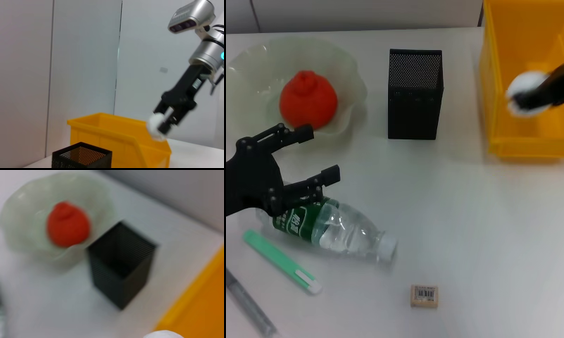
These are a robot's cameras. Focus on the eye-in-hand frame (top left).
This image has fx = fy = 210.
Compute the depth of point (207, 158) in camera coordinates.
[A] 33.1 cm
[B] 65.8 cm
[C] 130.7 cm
[B]
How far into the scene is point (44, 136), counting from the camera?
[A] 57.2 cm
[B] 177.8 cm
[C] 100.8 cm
[A]
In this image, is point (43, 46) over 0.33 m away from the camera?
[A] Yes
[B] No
[A]
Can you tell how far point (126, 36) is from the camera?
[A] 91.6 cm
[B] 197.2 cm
[A]
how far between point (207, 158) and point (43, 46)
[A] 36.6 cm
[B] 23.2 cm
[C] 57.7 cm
[C]
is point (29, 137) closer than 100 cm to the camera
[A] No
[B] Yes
[B]
